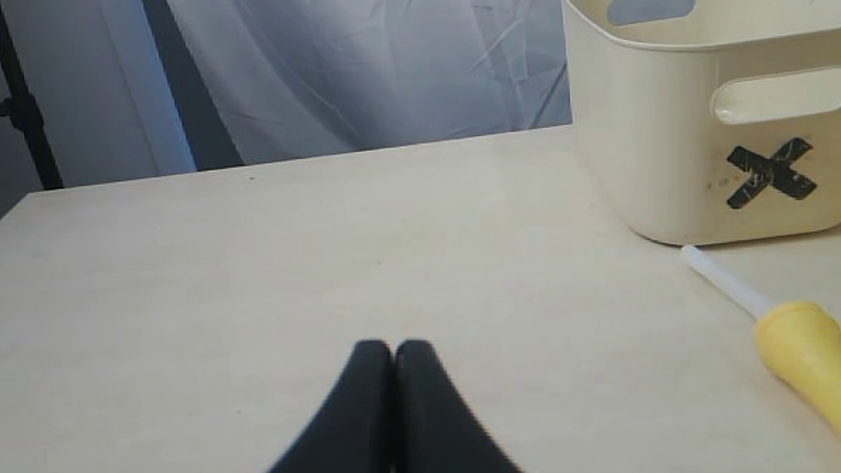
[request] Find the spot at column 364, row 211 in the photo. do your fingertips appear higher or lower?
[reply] Lower
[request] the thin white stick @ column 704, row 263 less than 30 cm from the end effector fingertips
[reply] No
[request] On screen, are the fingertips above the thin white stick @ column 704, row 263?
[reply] No
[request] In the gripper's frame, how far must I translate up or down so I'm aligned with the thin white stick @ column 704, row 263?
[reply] Down 12.2 cm
